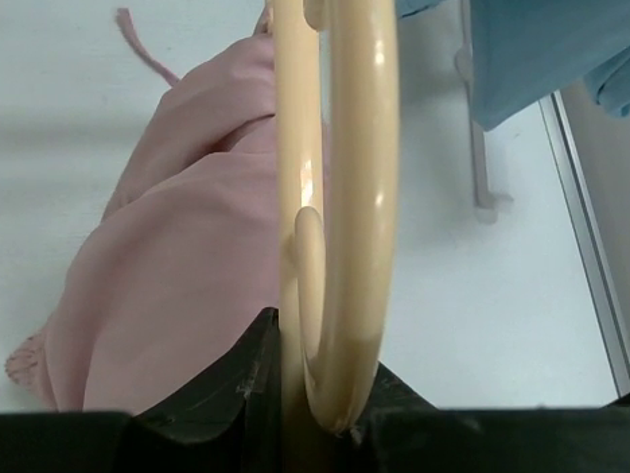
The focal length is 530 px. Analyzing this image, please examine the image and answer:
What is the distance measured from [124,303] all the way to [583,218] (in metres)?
0.590

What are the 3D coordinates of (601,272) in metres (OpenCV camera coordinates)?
(0.360, 0.046, 0.647)

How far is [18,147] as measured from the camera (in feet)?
1.419

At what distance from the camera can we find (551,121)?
2.200 ft

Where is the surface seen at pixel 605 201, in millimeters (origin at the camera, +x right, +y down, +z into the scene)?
(378, -45, 674)

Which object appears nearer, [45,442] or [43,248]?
[45,442]

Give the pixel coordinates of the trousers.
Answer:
(186,271)

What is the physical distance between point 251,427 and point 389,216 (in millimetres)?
36

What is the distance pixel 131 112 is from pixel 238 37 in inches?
5.38

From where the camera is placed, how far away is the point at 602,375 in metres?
0.600

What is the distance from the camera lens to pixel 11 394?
1.280 ft

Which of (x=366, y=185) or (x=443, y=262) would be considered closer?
(x=366, y=185)

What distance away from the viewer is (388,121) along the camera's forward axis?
66mm

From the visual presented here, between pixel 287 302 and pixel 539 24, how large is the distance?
0.399 metres

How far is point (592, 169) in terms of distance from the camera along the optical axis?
0.684 m

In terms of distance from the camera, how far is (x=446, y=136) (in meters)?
0.595

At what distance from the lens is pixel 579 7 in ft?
1.264

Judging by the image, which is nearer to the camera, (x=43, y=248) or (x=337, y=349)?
(x=337, y=349)
